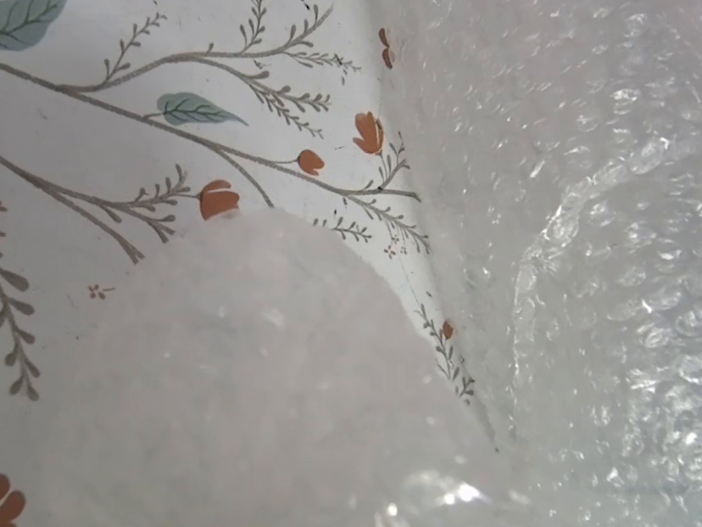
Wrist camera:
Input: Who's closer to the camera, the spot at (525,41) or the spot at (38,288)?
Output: spot at (38,288)
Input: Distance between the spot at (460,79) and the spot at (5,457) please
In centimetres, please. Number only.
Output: 17.2
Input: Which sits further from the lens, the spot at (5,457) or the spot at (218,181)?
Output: spot at (218,181)
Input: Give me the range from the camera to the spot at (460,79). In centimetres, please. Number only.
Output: 20.0
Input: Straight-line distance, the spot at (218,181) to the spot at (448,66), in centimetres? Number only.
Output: 8.4
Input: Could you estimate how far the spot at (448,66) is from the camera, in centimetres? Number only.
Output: 20.1
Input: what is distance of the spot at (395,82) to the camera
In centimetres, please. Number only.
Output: 22.1
